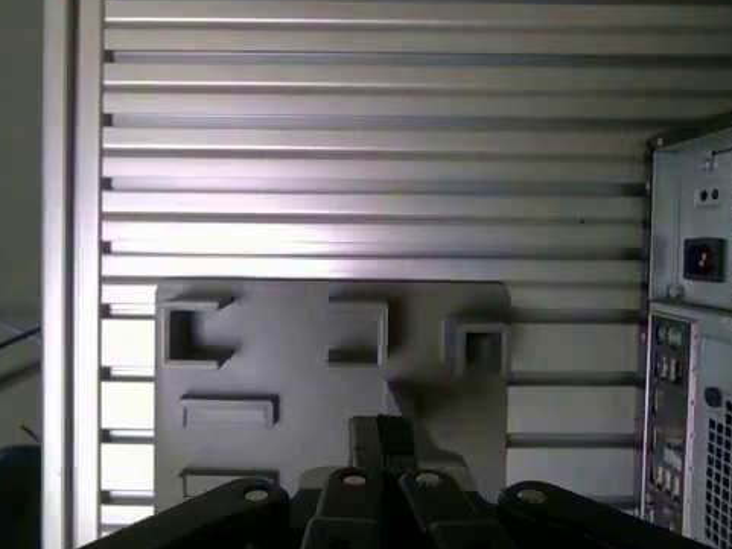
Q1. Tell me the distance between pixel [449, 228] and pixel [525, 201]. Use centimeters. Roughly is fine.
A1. Close to 5 centimeters.

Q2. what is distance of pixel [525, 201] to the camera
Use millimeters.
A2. Pixel [525, 201] sits about 377 millimeters away.

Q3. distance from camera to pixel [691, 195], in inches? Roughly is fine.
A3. It's 14 inches away.

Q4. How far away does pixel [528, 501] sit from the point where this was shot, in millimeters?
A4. Around 115 millimeters.

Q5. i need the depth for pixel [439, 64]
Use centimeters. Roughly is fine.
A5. It's 37 centimeters away.

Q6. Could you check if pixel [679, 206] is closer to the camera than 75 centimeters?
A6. Yes

